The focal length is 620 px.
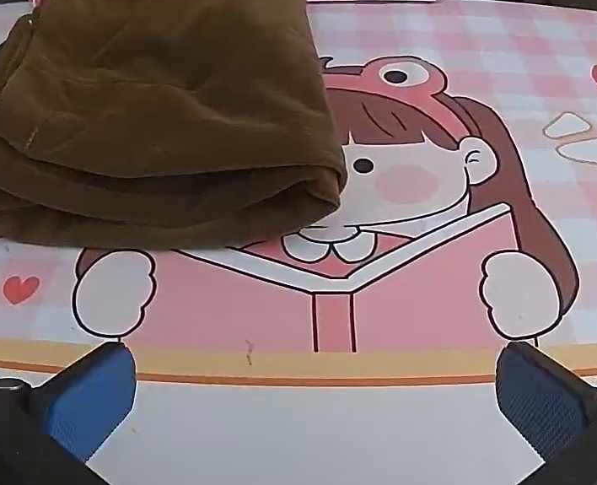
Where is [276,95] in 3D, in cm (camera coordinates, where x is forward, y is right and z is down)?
(24.9, -0.9, -5.9)

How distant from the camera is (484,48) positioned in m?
0.378

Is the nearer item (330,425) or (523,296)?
(330,425)

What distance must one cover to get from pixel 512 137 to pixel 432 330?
134mm

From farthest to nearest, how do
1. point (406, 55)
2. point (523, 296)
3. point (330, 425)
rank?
point (406, 55) → point (523, 296) → point (330, 425)

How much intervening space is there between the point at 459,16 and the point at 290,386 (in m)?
0.311

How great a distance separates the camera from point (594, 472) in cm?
6.6

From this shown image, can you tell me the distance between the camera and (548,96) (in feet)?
1.108

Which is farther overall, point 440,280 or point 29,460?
point 440,280

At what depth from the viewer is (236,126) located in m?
0.241

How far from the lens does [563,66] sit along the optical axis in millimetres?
364

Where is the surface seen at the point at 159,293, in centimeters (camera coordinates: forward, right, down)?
(24.3, -5.4, 2.0)

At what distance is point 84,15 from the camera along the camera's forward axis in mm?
309

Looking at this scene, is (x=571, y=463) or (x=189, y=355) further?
(x=189, y=355)

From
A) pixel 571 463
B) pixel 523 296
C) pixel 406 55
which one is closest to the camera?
pixel 571 463

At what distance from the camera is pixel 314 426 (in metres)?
0.201

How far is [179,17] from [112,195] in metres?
0.103

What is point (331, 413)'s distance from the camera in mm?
204

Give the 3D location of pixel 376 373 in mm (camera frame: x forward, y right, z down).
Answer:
(215, 27, 46)

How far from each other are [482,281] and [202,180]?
11.8cm

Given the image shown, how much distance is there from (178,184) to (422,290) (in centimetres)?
10.5

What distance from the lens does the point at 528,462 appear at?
186 mm
